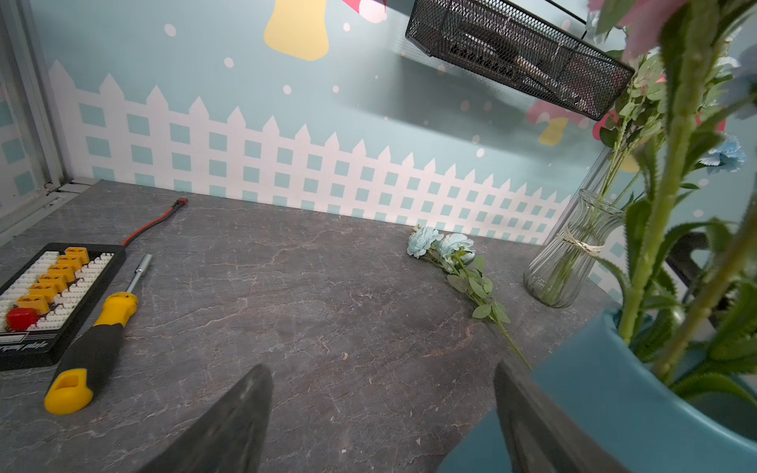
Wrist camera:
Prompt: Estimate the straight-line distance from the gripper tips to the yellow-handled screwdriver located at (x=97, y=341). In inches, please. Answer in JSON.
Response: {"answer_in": 11}

